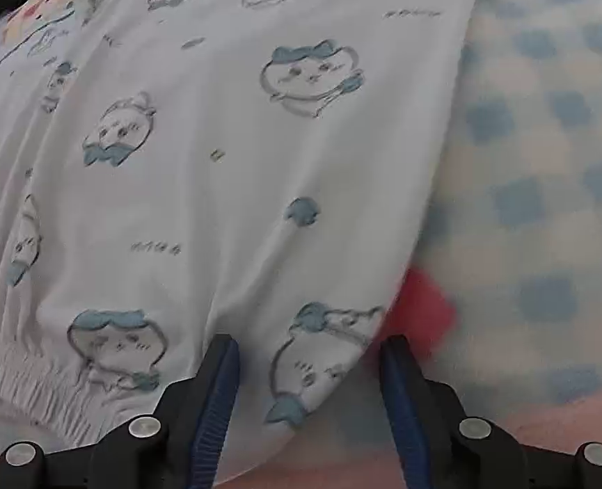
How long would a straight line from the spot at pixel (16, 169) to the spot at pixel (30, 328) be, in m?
0.094 m

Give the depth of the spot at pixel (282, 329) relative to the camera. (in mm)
117 mm

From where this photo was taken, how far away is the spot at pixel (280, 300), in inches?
4.7 in

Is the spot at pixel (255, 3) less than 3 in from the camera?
no

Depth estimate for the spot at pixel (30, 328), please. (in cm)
14.3 cm

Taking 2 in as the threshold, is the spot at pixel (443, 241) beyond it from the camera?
yes

